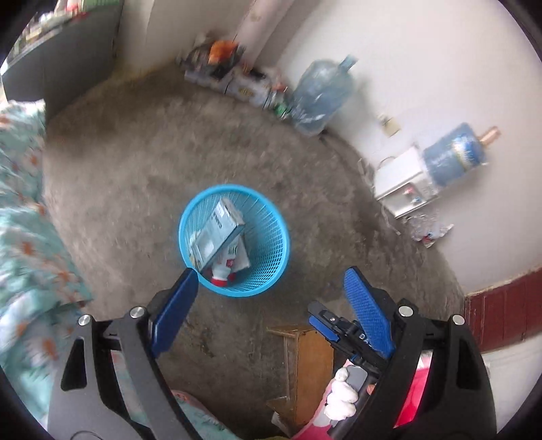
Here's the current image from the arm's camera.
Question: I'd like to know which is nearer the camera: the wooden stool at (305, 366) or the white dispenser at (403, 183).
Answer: The wooden stool

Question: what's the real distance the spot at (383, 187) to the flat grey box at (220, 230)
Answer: Approx. 1079 mm

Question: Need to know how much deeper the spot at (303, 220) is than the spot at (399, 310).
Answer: Approx. 759 mm

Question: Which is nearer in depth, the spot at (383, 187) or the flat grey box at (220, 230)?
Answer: The flat grey box at (220, 230)

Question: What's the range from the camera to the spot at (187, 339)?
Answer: Approx. 482 mm

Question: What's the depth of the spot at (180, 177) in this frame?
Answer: Approx. 655 mm

